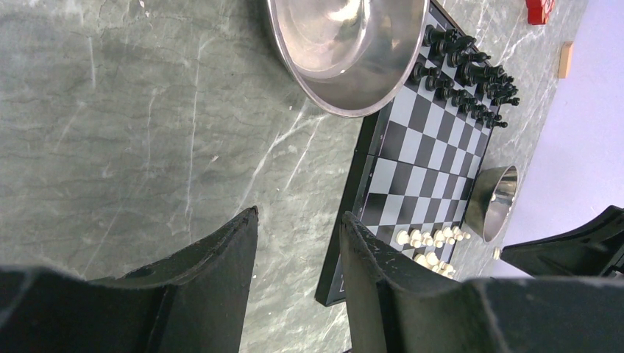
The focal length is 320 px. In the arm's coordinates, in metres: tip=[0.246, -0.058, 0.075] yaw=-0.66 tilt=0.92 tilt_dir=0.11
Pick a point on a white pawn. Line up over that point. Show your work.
White pawn: pixel (402, 237)
Where the gripper would land: (225, 181)
Offset right in the picture ~ 0.192 m
Offset up in the picture ~ -0.100 m
Picture right, in the arm's axes = (cos(yaw), sin(yaw)) = (cos(-0.66), sin(-0.66)) = (0.790, -0.613)
Picture up, in the arm's axes = (-sin(yaw), cos(yaw)) = (0.613, 0.790)
Move = offset right * picture right + offset up * picture up = 0.192 * (0.790, -0.613) + (-0.100) * (0.613, 0.790) = (0.090, -0.197) m
Goal = tip + move = (0.246, -0.058) + (0.090, -0.197) = (0.336, -0.255) m
Length of the move = sqrt(0.090**2 + (-0.197)**2) = 0.217 m
Lined up already (within 0.02 m)? 0.217 >= 0.02, so no
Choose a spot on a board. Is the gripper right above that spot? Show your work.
Board: pixel (421, 147)
Where the gripper would land: (225, 181)
Offset right in the picture ~ 0.207 m
Offset up in the picture ~ -0.004 m
Picture right, in the arm's axes = (cos(yaw), sin(yaw)) = (cos(-0.66), sin(-0.66)) = (0.790, -0.613)
Picture up, in the arm's axes = (-sin(yaw), cos(yaw)) = (0.613, 0.790)
Move = offset right * picture right + offset up * picture up = 0.207 * (0.790, -0.613) + (-0.004) * (0.613, 0.790) = (0.161, -0.130) m
Goal = tip + move = (0.246, -0.058) + (0.161, -0.130) = (0.407, -0.188) m
Length of the move = sqrt(0.161**2 + (-0.130)**2) = 0.207 m
Lined up (within 0.02 m)? 0.207 >= 0.02, so no
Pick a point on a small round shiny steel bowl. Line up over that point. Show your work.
Small round shiny steel bowl: pixel (347, 40)
Where the gripper would land: (225, 181)
Offset right in the picture ~ 0.100 m
Offset up in the picture ~ 0.089 m
Picture right, in the arm's axes = (cos(yaw), sin(yaw)) = (cos(-0.66), sin(-0.66)) = (0.790, -0.613)
Picture up, in the arm's axes = (-sin(yaw), cos(yaw)) = (0.613, 0.790)
Move = offset right * picture right + offset up * picture up = 0.100 * (0.790, -0.613) + 0.089 * (0.613, 0.790) = (0.134, 0.009) m
Goal = tip + move = (0.246, -0.058) + (0.134, 0.009) = (0.380, -0.049) m
Length of the move = sqrt(0.134**2 + 0.009**2) = 0.134 m
Lined up already (within 0.02 m)? 0.134 >= 0.02, so no
